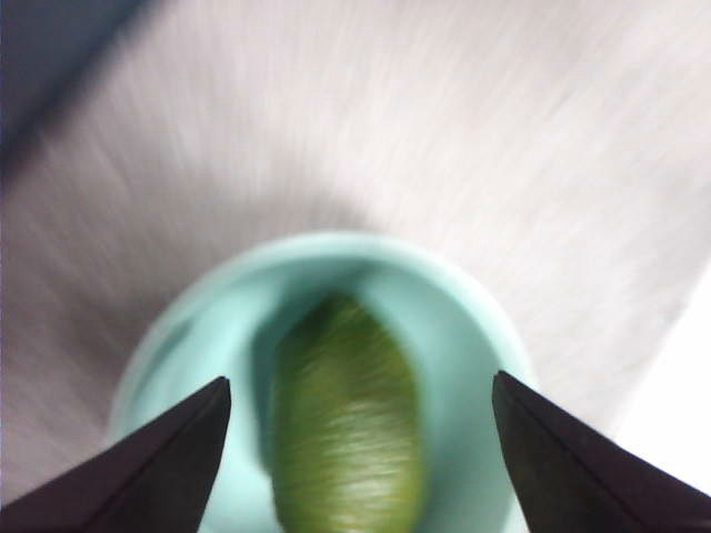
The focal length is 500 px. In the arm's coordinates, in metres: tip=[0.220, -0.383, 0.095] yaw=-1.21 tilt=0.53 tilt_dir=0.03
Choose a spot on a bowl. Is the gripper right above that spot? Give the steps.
Bowl: pixel (333, 243)
Going straight down, the gripper lands at: (349, 379)
Error right in the picture ~ -0.006 m
Error up in the picture ~ 0.040 m
Picture right, in the arm's axes = (cos(yaw), sin(yaw)) = (cos(-1.21), sin(-1.21)) = (0.353, -0.936)
Picture up, in the arm's axes = (-sin(yaw), cos(yaw)) = (0.936, 0.353)
Move = error right * picture right + error up * picture up = -0.006 * (0.353, -0.936) + 0.040 * (0.936, 0.353) = (0.035, 0.020) m
New position = tip + move = (0.220, -0.383) + (0.035, 0.020) = (0.255, -0.363) m
Distance to move = sqrt(0.035**2 + 0.020**2) = 0.040 m
Lined up (within 0.02 m)? 0.040 >= 0.02, so no
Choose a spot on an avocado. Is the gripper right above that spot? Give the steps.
Avocado: pixel (347, 432)
Going straight down, the gripper lands at: (349, 379)
Error right in the picture ~ -0.002 m
Error up in the picture ~ -0.015 m
Picture right, in the arm's axes = (cos(yaw), sin(yaw)) = (cos(-1.21), sin(-1.21)) = (0.353, -0.936)
Picture up, in the arm's axes = (-sin(yaw), cos(yaw)) = (0.936, 0.353)
Move = error right * picture right + error up * picture up = -0.002 * (0.353, -0.936) + (-0.015) * (0.936, 0.353) = (-0.015, -0.003) m
New position = tip + move = (0.220, -0.383) + (-0.015, -0.003) = (0.205, -0.386) m
Distance to move = sqrt((-0.015)**2 + (-0.003)**2) = 0.015 m
Lined up (within 0.02 m)? 0.015 < 0.02, so yes
